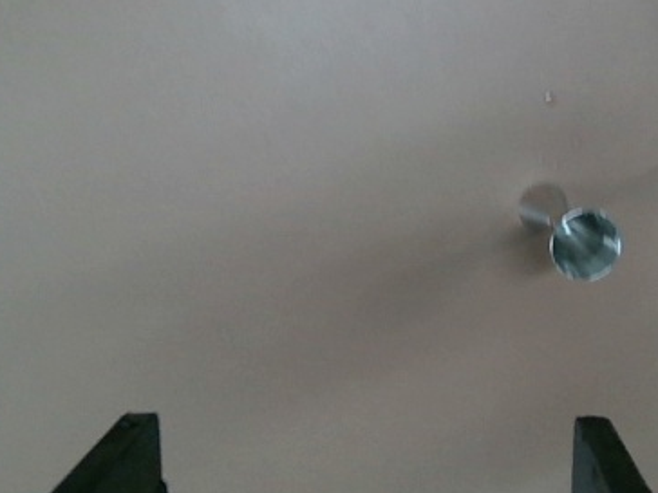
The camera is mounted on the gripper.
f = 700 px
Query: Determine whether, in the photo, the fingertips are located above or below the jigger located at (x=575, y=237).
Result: below
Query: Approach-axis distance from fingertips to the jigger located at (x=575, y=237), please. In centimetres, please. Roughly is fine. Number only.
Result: 31
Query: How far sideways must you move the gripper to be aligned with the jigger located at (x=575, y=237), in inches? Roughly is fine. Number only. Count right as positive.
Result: 5
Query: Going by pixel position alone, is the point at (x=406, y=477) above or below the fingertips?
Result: below
